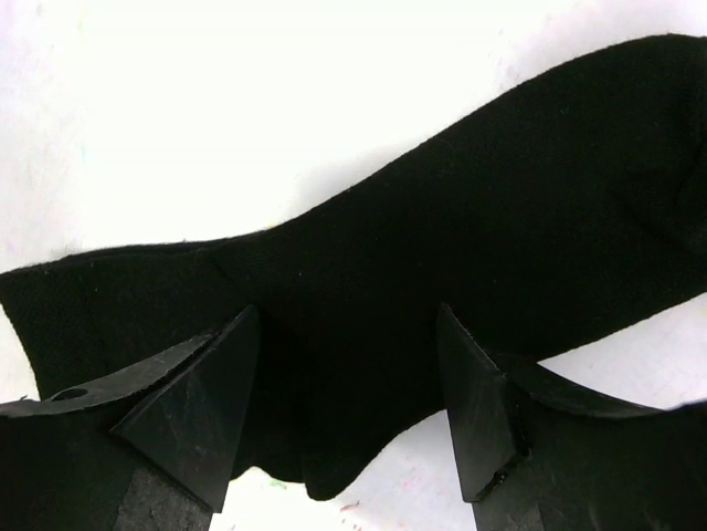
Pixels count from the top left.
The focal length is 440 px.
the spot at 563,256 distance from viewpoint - 13.7 cm.
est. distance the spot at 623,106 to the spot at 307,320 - 11.8 cm.
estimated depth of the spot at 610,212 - 13.3 cm.
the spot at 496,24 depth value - 12.7 cm.
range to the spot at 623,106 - 12.7 cm.
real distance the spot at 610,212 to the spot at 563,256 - 1.9 cm.
